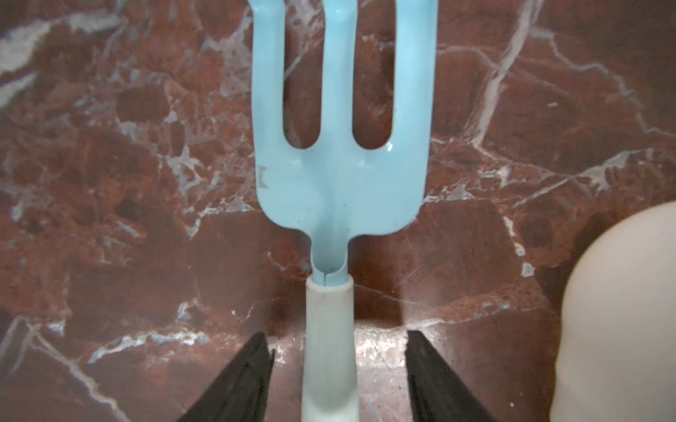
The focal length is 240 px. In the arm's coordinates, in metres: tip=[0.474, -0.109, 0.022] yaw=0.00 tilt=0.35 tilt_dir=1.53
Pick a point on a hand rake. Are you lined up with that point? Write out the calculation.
Hand rake: pixel (339, 183)
Going straight down, the gripper lands at: (337, 343)
Offset right in the picture ≈ 0.001 m
Offset up in the picture ≈ 0.060 m
Picture right, in the arm's axes = (cos(yaw), sin(yaw)) = (cos(0.00), sin(0.00)) = (1.000, 0.000)
Picture up, in the arm's axes = (-sin(yaw), cos(yaw)) = (0.000, 1.000)
Move = offset right × picture right + offset up × picture up = 0.001 × (1.000, 0.000) + 0.060 × (0.000, 1.000) = (0.001, 0.060) m
Goal = tip + move = (0.474, -0.109) + (0.001, 0.060) = (0.475, -0.049) m
Length of the move = √(0.001² + 0.060²) = 0.060 m
Lined up (within 0.02 m)? 0.060 ≥ 0.02, so no
